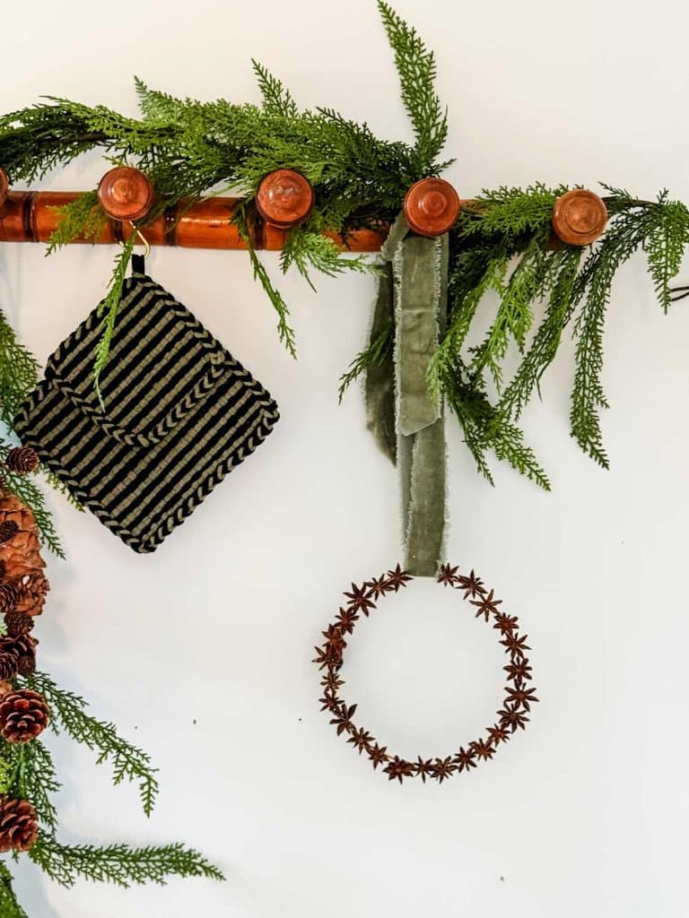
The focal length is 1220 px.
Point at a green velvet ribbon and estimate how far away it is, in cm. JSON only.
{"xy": [410, 391], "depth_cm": 102.3}
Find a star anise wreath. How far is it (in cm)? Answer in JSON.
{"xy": [475, 747], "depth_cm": 108.1}
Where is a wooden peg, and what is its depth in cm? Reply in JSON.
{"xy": [431, 206], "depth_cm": 98.2}
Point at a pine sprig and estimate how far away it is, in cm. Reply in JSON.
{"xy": [118, 863], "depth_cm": 113.2}
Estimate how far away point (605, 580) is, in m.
1.11
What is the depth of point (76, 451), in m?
1.04
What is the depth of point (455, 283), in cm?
104.9
